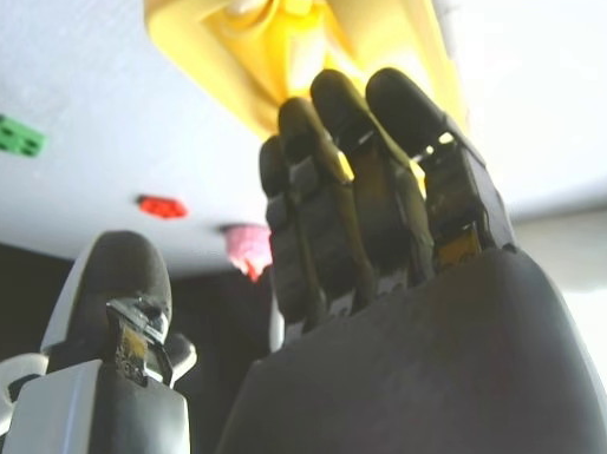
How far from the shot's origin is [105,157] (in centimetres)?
36.0

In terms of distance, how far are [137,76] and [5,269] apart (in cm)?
57.1

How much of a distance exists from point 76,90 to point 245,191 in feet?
0.57

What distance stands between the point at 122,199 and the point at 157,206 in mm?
40

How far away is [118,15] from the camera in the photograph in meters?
0.22

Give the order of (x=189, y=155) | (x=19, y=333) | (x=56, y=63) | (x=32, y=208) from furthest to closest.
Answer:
(x=19, y=333), (x=32, y=208), (x=189, y=155), (x=56, y=63)

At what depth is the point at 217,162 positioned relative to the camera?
358 millimetres

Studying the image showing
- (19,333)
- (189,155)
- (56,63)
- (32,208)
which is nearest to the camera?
(56,63)

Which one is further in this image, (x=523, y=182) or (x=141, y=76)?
(x=523, y=182)

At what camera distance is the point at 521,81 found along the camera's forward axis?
0.782 feet

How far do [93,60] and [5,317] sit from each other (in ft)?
1.91

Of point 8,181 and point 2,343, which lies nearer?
point 8,181

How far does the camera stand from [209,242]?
58.3cm

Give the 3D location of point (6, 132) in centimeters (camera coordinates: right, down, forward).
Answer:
(-23.8, -7.6, 32.4)

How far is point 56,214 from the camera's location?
0.51 metres

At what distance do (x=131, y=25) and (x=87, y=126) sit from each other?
12.5 cm

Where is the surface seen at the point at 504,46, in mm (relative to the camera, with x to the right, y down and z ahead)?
(111, -100, 214)

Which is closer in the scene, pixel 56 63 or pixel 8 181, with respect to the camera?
pixel 56 63

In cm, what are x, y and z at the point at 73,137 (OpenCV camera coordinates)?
(-18.9, -7.4, 33.4)

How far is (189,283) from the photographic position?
0.84 m

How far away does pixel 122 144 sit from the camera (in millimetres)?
339

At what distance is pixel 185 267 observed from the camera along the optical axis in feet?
2.43

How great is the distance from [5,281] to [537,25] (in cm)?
77.9
